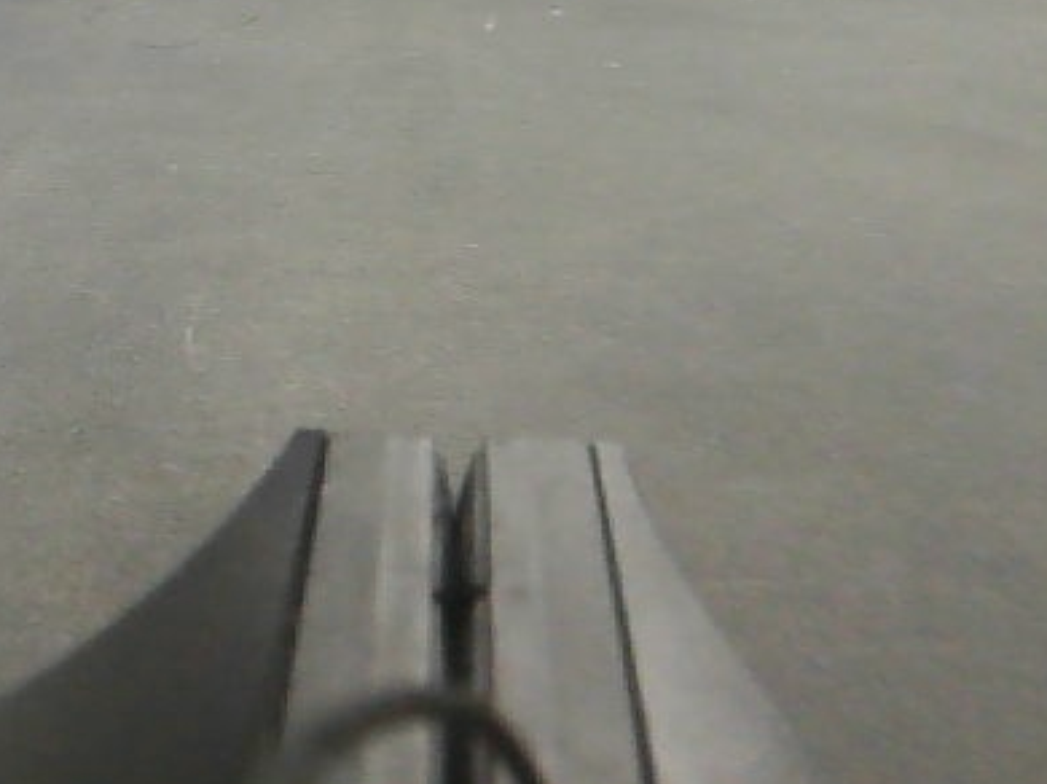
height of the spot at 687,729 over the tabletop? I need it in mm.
150

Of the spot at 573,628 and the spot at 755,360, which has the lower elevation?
spot at 755,360

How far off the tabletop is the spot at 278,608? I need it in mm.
151

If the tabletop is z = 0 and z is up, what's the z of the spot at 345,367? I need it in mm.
0

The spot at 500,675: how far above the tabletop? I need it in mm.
148

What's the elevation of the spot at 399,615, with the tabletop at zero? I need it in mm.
148

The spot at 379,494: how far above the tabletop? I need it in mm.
147

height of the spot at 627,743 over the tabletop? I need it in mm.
150

